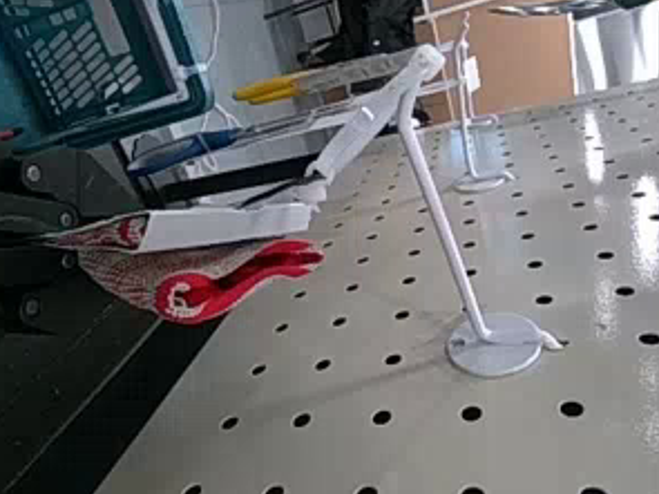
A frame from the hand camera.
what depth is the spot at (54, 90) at roughly 475 mm
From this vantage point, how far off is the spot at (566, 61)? roughly 3204 mm
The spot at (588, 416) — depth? roughly 140 mm
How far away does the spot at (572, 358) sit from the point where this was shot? roughly 162 mm
